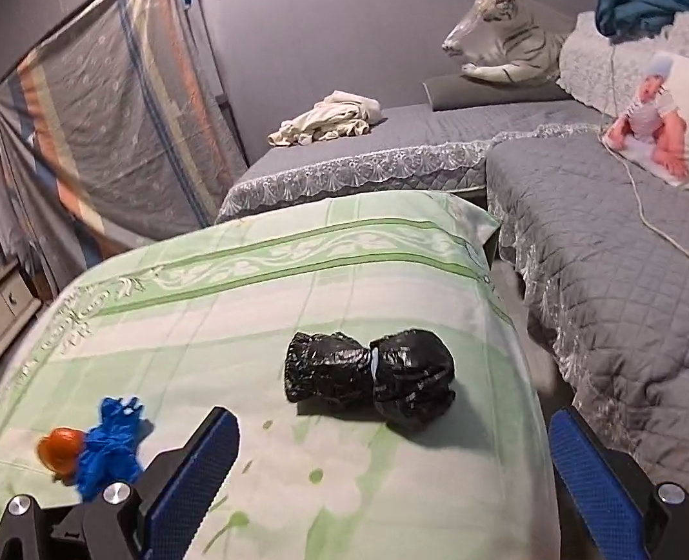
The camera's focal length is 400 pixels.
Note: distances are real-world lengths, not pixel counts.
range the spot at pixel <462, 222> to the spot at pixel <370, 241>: 180mm
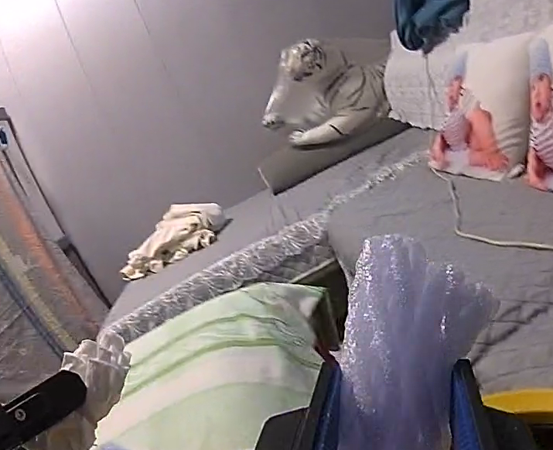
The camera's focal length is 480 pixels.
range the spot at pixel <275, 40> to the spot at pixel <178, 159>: 775mm
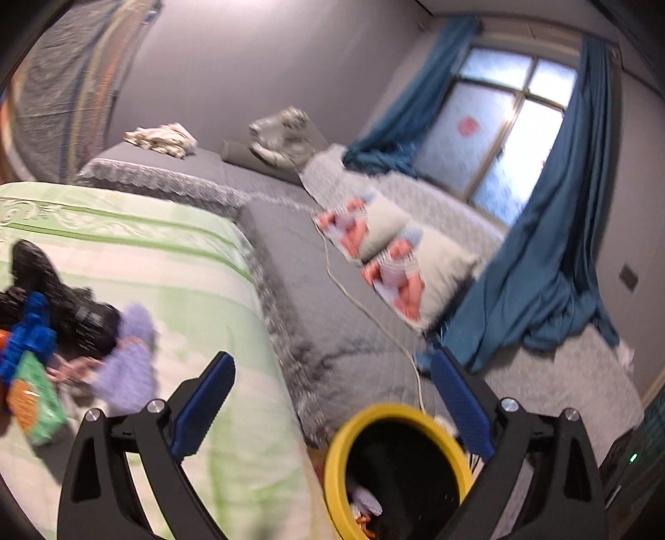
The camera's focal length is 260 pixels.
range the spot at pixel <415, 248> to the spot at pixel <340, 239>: 357mm
